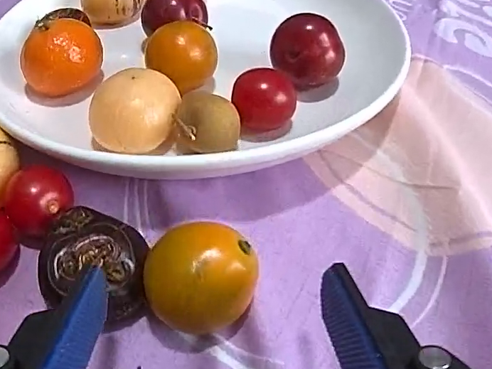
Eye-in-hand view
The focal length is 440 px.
<question>Any idea how far the dark purple wrinkled fruit @ (x=84, y=239) is from the orange @ (x=60, y=59)? Measure in m.</question>
<answer>About 0.107 meters</answer>
<question>Set the gripper width for the yellow-orange round fruit @ (x=202, y=271): how wide is it? Measure in m.</question>
<answer>About 0.036 meters</answer>
